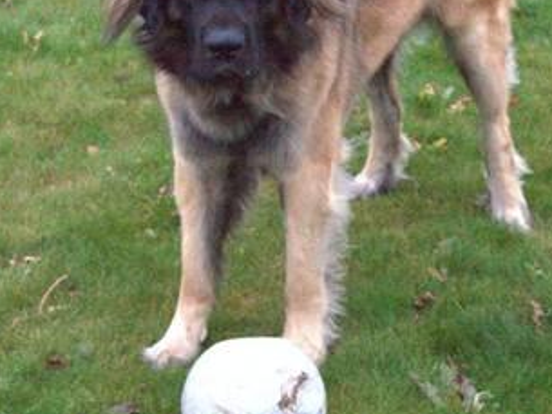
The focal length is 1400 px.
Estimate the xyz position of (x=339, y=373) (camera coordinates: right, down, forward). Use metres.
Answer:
(0.22, 0.57, 4.82)

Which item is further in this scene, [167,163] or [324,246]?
[167,163]

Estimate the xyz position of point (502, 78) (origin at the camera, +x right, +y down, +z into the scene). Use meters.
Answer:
(1.00, -0.57, 6.16)

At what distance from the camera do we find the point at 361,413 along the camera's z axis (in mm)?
4537

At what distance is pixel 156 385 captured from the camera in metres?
4.74

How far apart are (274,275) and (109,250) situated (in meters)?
0.68

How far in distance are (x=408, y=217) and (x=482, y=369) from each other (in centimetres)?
144

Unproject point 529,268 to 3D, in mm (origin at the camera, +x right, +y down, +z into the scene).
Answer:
(991, 242, 5461)

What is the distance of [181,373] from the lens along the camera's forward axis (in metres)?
4.82

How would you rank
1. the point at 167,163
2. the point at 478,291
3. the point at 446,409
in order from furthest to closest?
the point at 167,163
the point at 478,291
the point at 446,409

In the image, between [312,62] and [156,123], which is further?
[156,123]

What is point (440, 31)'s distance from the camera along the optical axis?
608cm

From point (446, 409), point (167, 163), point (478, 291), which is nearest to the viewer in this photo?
point (446, 409)

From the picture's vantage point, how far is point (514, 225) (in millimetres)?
5905

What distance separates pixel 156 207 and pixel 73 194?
0.40m

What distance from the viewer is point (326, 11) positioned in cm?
472

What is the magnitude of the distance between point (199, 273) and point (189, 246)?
104mm

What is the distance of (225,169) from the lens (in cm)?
497

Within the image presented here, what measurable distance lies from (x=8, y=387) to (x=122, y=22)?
1.26 metres

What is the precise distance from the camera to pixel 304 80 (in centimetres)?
475

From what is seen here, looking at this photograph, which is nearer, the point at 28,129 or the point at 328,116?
the point at 328,116

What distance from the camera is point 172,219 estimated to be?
602 centimetres

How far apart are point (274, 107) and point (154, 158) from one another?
1.96 metres
